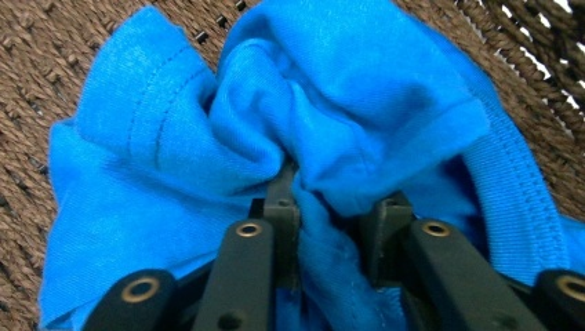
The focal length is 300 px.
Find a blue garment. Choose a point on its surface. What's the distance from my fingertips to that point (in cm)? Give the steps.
Where the fingertips would meet: pixel (319, 182), depth ≈ 11.2 cm
Blue garment: pixel (344, 90), depth ≈ 8.4 cm
Ahead = object depth − fingertip depth = 8.4 − 11.2 = -2.8 cm
Right of the fingertips ≈ 0.4 cm
Down from the fingertips ≈ -2.8 cm
Distance = √(ahead² + right² + down²) = √((-2.8)² + 0.4² + (-2.8)²) = 4.0 cm
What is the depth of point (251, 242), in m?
0.068
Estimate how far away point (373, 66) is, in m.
0.083
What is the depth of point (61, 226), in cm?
9.2
